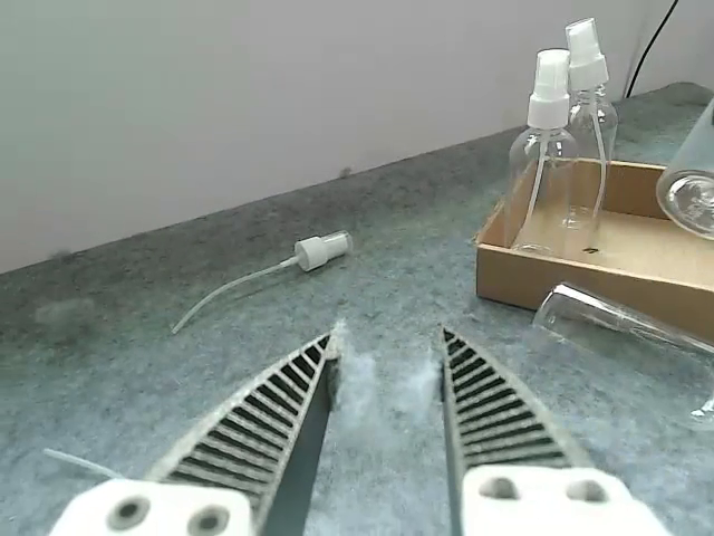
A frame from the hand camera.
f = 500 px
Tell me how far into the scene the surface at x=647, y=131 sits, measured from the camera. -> 543 mm
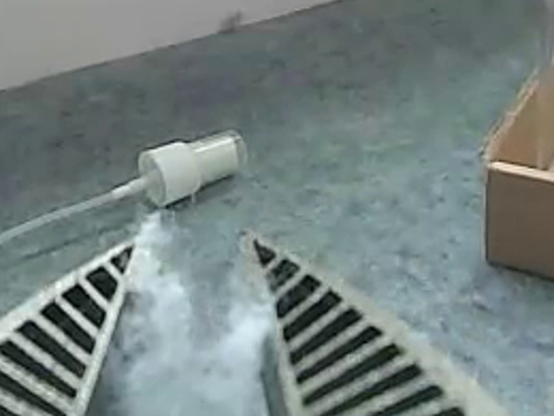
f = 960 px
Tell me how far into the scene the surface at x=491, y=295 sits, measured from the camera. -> 333 mm
